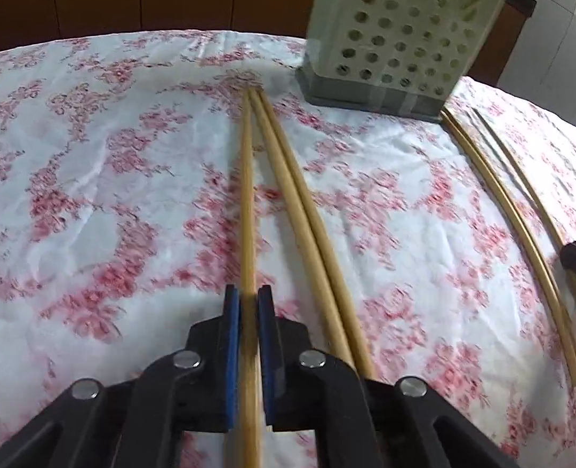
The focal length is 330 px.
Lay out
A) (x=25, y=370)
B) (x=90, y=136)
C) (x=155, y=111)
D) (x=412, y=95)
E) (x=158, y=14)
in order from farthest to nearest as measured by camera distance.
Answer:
1. (x=158, y=14)
2. (x=412, y=95)
3. (x=155, y=111)
4. (x=90, y=136)
5. (x=25, y=370)

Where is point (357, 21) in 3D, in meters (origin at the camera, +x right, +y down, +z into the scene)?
(0.049, -0.136, 0.178)

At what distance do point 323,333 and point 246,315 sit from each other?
0.033m

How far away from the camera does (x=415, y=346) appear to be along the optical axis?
137 mm

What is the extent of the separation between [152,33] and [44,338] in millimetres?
298

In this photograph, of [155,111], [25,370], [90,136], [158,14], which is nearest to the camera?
[25,370]

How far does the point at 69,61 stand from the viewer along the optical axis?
21.5 cm

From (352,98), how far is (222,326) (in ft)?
0.670

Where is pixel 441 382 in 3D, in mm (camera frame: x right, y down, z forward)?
(72, 68, 128)

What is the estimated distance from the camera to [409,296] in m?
0.151

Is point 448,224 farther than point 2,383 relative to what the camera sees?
Yes

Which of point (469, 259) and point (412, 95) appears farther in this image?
point (412, 95)

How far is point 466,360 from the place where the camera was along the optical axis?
0.137 meters

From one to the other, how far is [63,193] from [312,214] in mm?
131

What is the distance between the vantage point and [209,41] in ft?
0.873

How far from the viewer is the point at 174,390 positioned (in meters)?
0.065

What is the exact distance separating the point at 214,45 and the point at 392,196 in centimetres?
21.3

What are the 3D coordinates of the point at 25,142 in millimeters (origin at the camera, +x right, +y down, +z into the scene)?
(-166, -58, 154)

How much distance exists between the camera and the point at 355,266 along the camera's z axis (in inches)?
6.09

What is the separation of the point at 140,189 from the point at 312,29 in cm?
17.3

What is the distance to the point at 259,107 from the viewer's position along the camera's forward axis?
0.690ft

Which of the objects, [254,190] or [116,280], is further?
[254,190]

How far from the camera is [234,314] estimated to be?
10.0 cm
